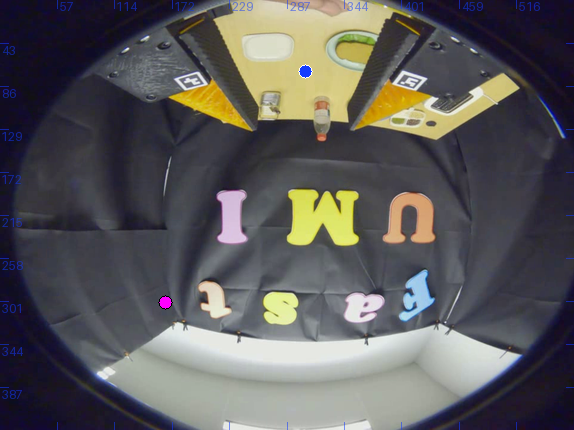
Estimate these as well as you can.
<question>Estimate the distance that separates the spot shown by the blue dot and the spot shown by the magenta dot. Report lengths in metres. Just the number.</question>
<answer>1.474</answer>
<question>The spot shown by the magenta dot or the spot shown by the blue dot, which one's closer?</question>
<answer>spot shown by the blue dot</answer>
